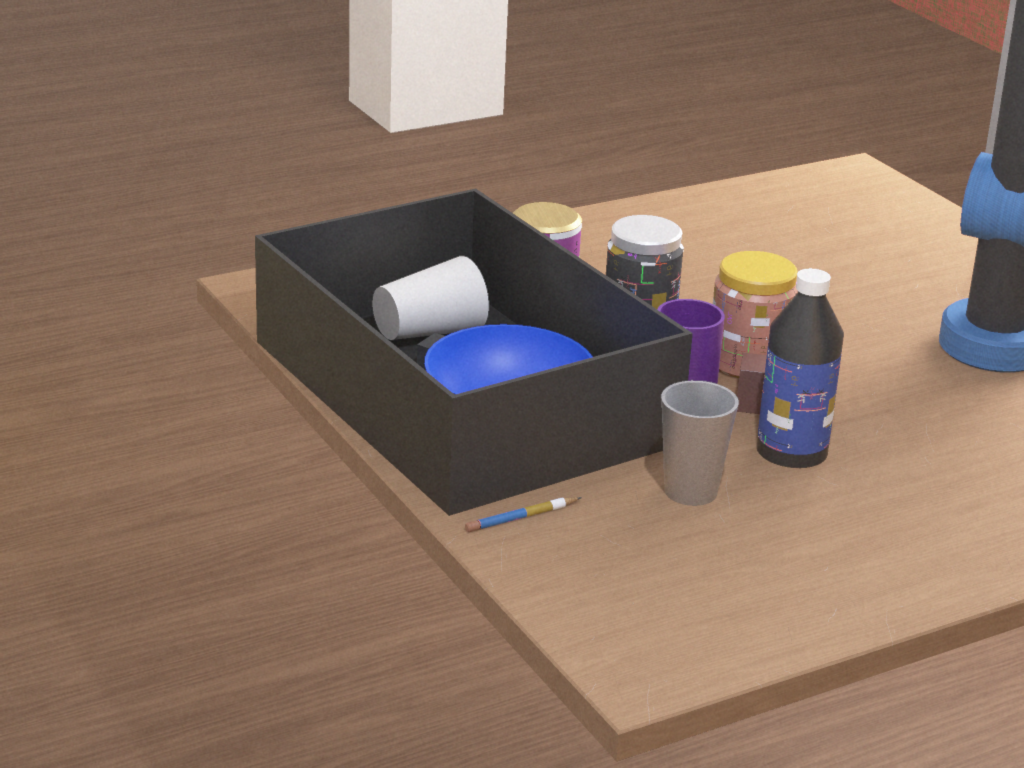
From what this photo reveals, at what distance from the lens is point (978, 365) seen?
2.10m

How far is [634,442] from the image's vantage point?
6.243ft

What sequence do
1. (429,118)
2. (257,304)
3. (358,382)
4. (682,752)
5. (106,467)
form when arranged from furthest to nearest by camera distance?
(429,118)
(106,467)
(682,752)
(257,304)
(358,382)

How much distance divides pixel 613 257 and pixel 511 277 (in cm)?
13.7

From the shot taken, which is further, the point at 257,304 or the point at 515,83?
the point at 515,83

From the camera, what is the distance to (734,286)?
6.629 ft

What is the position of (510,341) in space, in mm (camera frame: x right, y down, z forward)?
(-1, -42, 2027)

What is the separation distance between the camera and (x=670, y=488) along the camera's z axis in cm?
184.7

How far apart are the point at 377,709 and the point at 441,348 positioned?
97.0 cm

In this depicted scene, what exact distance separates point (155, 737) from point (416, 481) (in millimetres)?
1053

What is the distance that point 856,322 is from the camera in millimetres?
2187

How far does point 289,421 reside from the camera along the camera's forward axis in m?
3.51

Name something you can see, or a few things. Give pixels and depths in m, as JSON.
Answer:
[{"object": "jar", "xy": [750, 302], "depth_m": 2.015}, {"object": "cup", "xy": [432, 301], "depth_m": 2.055}]

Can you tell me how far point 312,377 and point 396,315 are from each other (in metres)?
0.11

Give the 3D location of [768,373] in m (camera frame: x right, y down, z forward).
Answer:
(0.238, -0.010, 1.890)

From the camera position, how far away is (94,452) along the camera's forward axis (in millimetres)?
3393

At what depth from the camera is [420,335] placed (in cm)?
207.4

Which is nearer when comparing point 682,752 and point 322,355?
point 322,355
